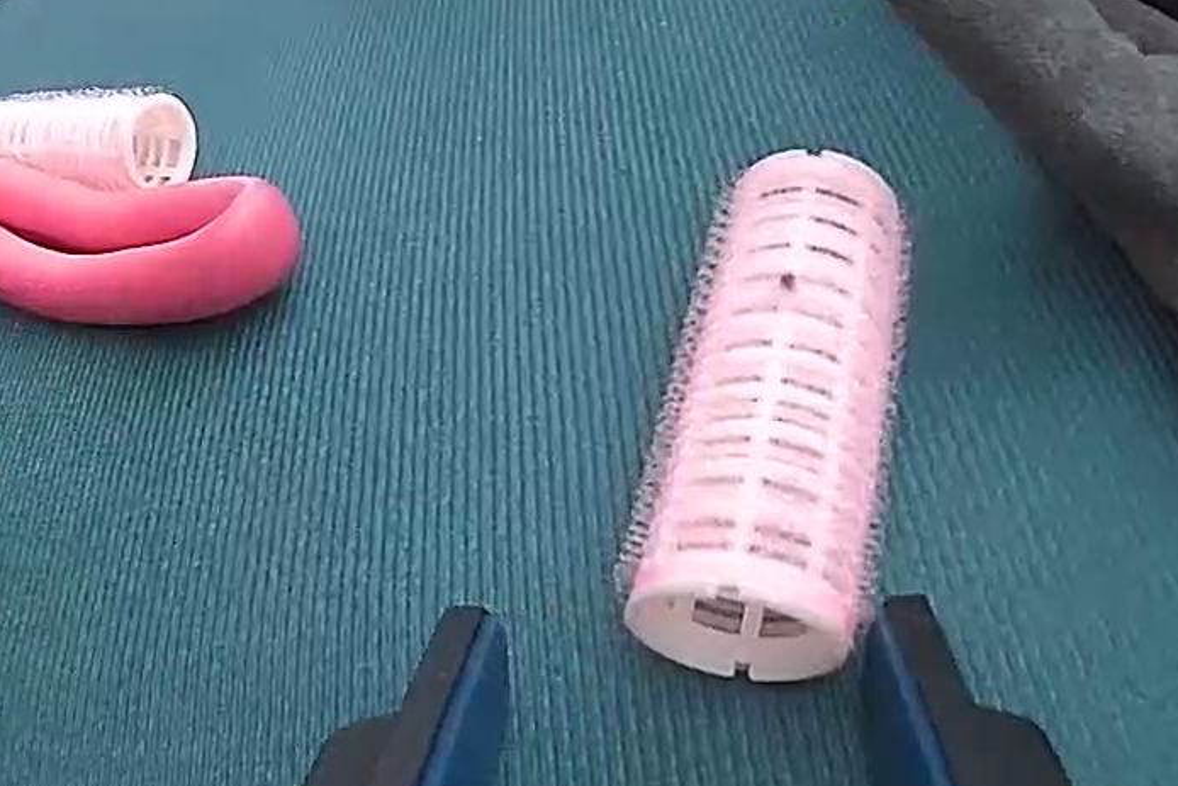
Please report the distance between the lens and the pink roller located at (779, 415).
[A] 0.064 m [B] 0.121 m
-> [B] 0.121 m
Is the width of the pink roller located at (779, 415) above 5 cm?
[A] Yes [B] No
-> [B] No
